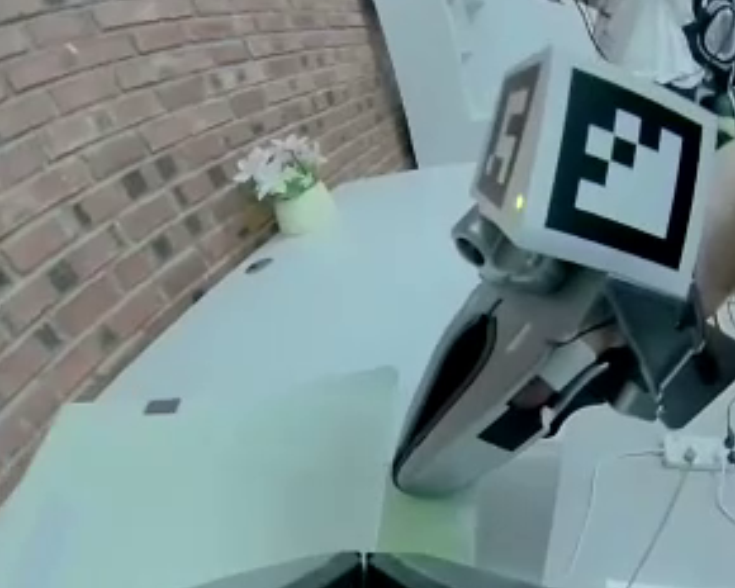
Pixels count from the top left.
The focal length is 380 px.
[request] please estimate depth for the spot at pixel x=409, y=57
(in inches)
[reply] Roughly 51.7 inches.
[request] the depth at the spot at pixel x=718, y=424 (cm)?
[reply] That's 79.8 centimetres.
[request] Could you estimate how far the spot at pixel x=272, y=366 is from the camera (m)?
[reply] I'd say 0.422 metres.
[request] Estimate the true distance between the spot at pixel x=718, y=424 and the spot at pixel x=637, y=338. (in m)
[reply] About 1.168 metres.
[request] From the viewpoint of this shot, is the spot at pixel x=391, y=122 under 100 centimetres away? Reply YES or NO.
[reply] NO
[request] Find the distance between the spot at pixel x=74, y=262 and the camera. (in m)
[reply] Estimated at 0.497 metres.
